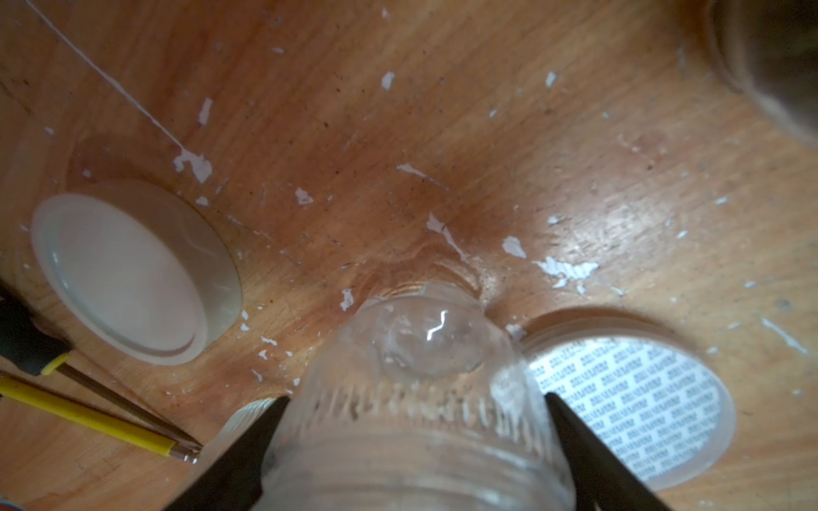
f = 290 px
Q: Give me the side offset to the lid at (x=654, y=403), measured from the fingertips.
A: Around 9.2 cm to the right.
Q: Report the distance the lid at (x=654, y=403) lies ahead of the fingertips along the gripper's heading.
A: Estimated 1.1 cm.
